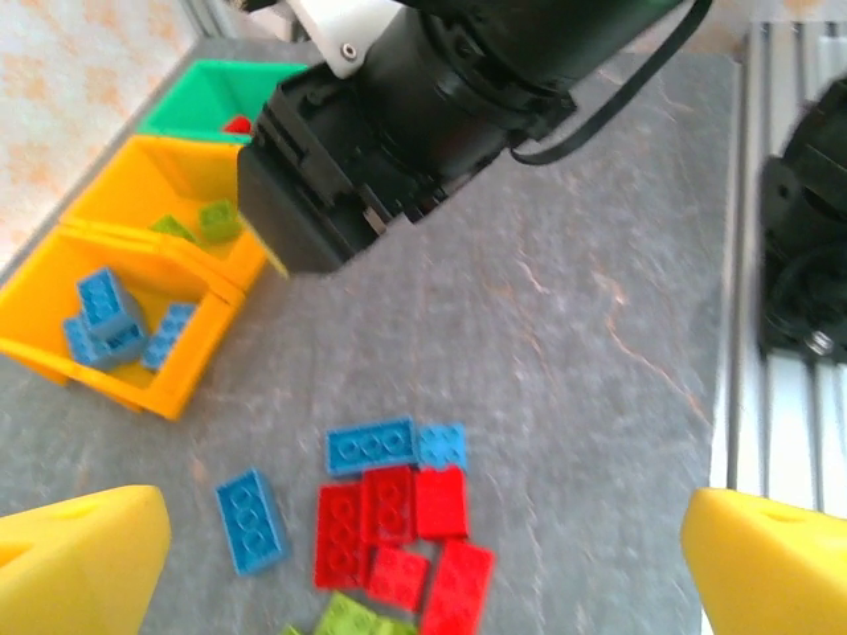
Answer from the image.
Operator: Please work out how wide the blue lego near (257, 539) is.
a. 2.6 centimetres b. 3.6 centimetres
Robot: b. 3.6 centimetres
Operator: Tell me how far into the scene the blue lego near (257, 539) sits, measured from the camera.
a. 70.2 centimetres b. 34.9 centimetres
Robot: b. 34.9 centimetres
Operator: How much does the blue lego near (257, 539) measure along its longest side?
a. 13.3 centimetres b. 6.6 centimetres c. 3.3 centimetres
Robot: b. 6.6 centimetres
